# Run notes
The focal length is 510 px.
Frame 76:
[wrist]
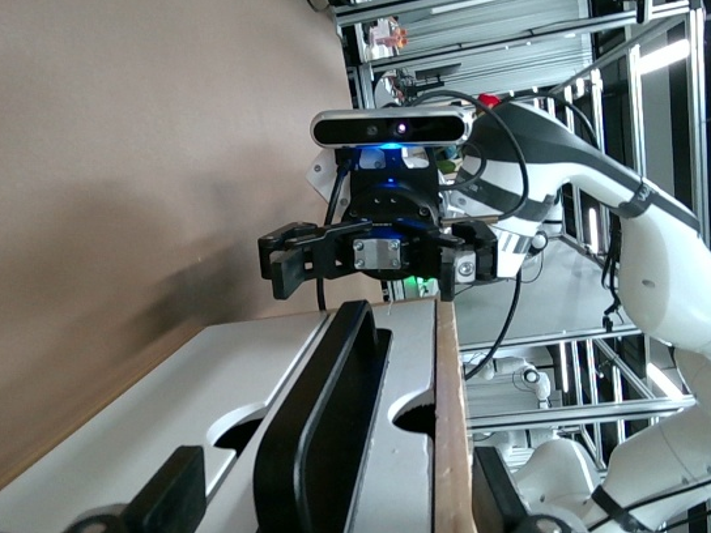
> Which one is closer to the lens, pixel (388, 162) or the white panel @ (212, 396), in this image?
The white panel @ (212, 396)
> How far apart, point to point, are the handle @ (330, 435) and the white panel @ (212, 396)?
9.9 cm
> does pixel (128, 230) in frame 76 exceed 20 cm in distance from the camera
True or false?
True
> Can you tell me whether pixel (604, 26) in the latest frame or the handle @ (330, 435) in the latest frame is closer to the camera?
The handle @ (330, 435) in the latest frame
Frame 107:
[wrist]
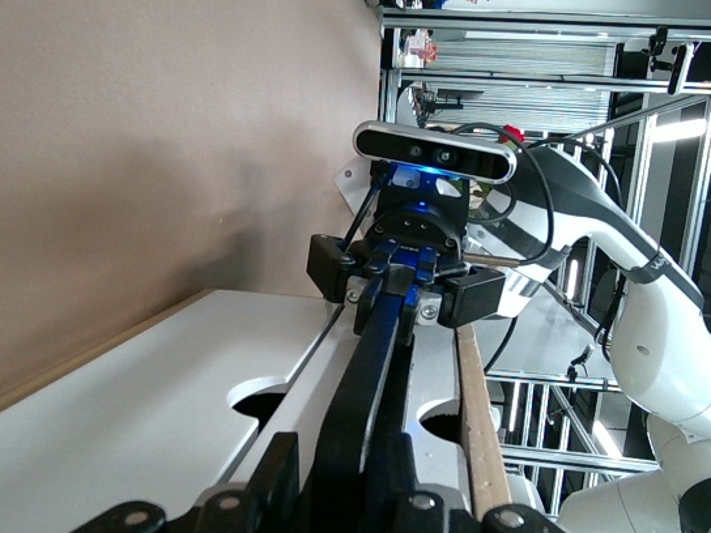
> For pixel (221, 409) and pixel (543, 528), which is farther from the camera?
Pixel (221, 409)
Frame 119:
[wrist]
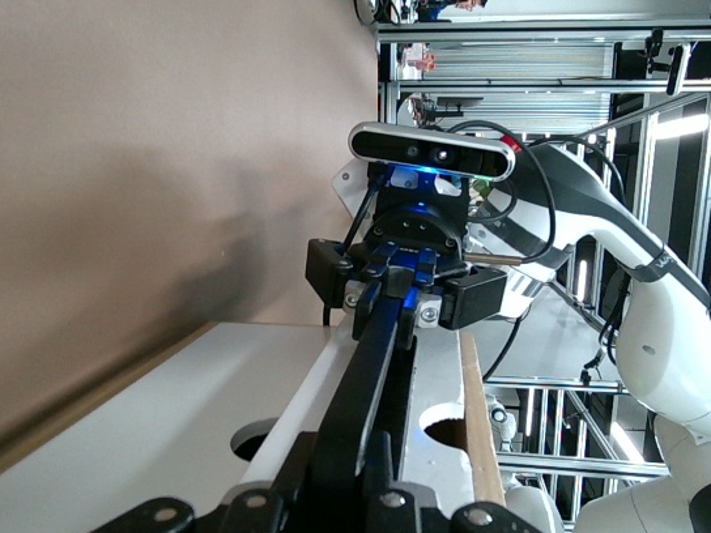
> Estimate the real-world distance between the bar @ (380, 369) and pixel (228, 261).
29.5 cm
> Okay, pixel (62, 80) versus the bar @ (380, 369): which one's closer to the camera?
The bar @ (380, 369)
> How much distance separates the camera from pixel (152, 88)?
32.1 cm
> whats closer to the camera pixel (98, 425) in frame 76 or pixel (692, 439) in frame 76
Pixel (98, 425) in frame 76
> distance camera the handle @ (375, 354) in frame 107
18.5 cm
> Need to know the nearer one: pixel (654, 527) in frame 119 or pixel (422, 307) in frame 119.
Pixel (422, 307) in frame 119
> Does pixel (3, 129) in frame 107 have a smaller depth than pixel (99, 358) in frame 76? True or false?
True
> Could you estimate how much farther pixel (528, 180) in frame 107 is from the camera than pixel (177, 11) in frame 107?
13.5 cm
